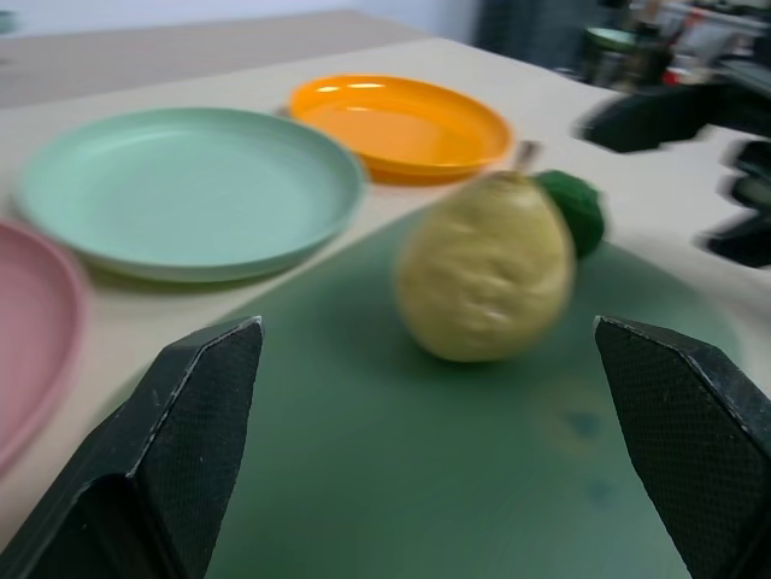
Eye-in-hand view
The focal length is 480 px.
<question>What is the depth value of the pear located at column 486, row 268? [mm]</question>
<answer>177 mm</answer>
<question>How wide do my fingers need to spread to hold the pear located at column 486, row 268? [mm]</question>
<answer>77 mm</answer>
